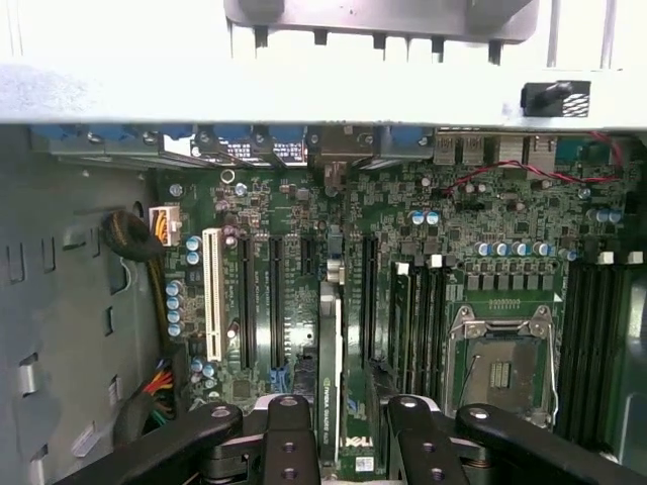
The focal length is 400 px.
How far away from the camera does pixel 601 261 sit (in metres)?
0.257

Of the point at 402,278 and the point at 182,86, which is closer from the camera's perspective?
the point at 182,86

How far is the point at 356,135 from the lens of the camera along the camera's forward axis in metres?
0.147

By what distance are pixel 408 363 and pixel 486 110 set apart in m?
0.204

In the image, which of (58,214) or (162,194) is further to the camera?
(162,194)

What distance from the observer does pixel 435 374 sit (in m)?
0.278

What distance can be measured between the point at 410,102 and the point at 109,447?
0.219m

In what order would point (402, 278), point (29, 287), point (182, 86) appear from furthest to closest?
point (402, 278), point (29, 287), point (182, 86)

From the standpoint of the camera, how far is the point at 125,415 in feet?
0.693

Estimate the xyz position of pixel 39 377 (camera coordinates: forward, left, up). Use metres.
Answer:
(0.152, 0.109, -0.050)

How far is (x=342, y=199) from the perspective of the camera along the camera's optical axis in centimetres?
26.1

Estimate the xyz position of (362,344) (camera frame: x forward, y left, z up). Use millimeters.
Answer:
(273, -27, -66)

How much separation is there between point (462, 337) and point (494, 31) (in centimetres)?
21.0

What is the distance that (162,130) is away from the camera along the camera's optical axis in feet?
0.448

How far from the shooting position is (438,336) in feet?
0.896

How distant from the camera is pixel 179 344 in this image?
267mm

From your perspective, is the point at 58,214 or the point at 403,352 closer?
the point at 58,214

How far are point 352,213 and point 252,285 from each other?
0.268 feet

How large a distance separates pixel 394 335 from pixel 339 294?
83 millimetres

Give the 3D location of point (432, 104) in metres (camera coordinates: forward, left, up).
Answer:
(0.109, -0.030, 0.039)

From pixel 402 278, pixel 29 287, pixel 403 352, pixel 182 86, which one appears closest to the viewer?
pixel 182 86

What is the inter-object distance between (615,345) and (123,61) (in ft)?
1.107

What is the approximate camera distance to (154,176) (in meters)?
0.253
